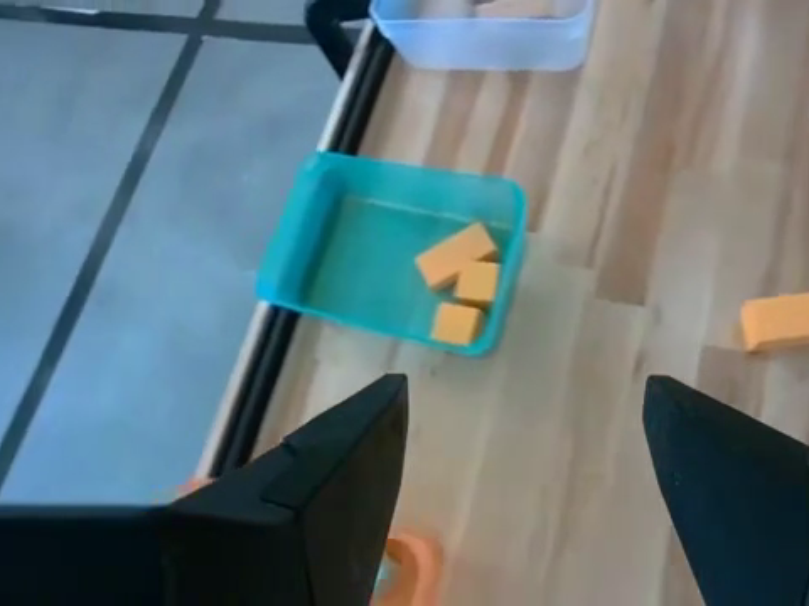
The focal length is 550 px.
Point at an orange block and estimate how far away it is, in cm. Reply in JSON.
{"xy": [476, 285], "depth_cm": 40.6}
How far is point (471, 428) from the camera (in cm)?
40.6
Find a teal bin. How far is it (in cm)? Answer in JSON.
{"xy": [375, 209], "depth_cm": 47.4}
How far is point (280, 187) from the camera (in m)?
1.701
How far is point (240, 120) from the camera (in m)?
1.822
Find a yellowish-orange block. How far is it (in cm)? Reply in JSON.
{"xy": [806, 318], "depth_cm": 34.9}
